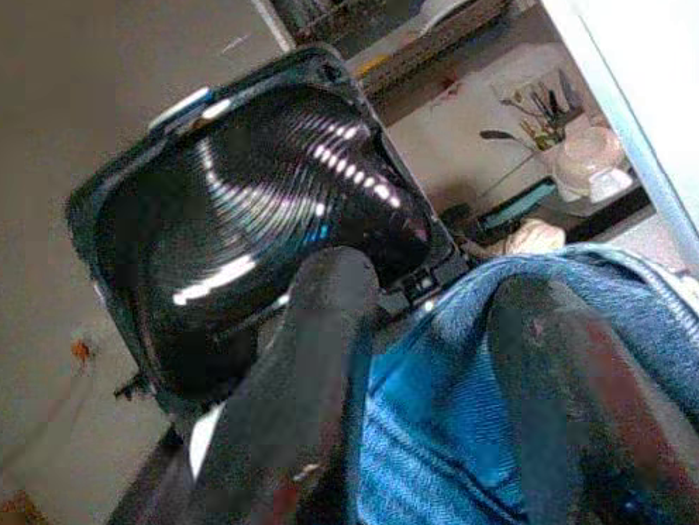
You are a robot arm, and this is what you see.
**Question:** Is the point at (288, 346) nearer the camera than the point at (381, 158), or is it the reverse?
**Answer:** The point at (288, 346)

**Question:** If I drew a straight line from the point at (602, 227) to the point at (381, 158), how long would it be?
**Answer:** 515 millimeters

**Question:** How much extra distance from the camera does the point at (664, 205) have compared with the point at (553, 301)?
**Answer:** 274 millimeters

